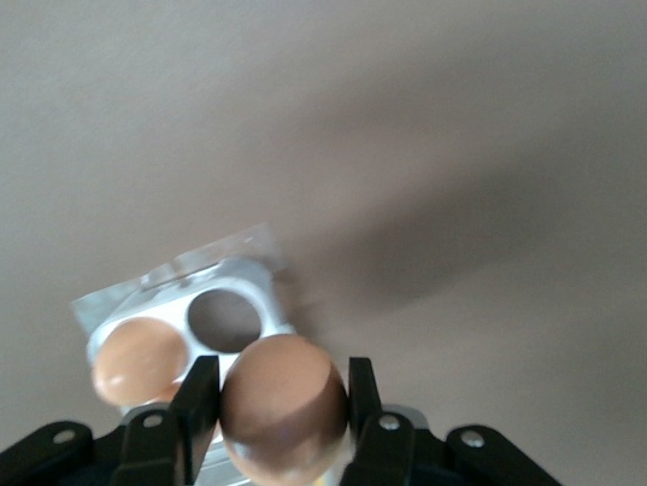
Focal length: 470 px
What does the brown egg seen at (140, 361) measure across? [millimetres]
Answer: 40 millimetres.
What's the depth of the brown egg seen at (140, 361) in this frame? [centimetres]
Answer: 23.4 centimetres.
